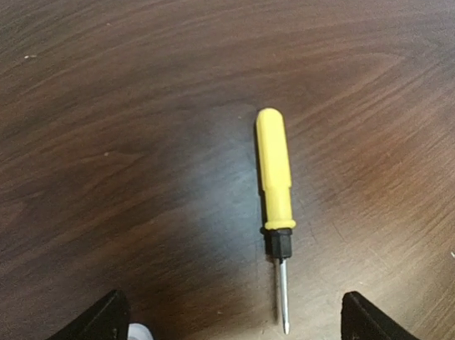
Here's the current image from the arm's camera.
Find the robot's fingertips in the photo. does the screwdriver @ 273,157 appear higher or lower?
Higher

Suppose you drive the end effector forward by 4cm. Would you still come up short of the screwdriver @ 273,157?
Yes

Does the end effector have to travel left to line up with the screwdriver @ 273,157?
No

